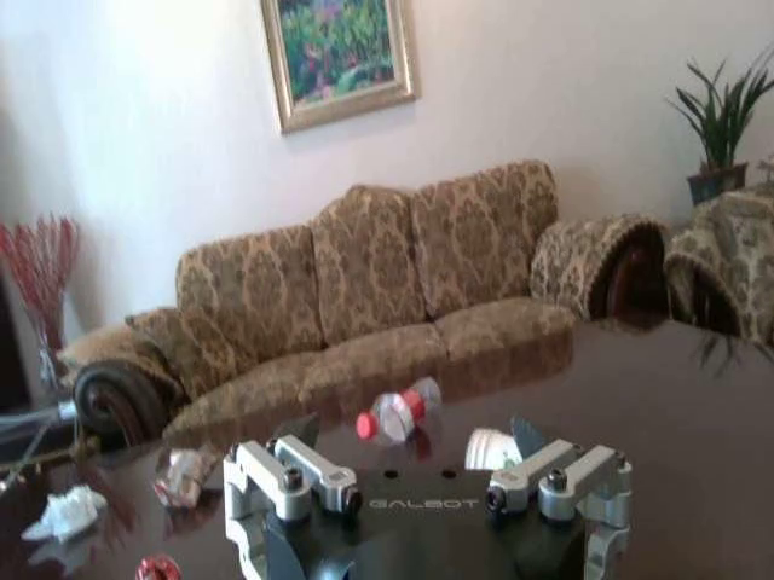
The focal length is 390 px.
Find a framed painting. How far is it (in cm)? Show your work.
Position in the image: (342, 61)
Endpoints: (272, 66), (410, 44)
Apparent span = √((410 − 272)² + (66 − 44)²) = 140 px
Physical span ≈ 78.2 cm
Distance from the camera = focal length × physical span ÷ apparent span = 390 × 78.2 ÷ 140 = 217.8 cm
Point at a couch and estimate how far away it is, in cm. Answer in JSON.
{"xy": [402, 286], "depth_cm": 197.8}
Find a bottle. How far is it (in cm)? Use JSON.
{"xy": [393, 416], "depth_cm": 65.2}
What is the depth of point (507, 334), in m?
1.399
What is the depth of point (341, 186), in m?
2.290
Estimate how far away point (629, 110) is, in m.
2.238
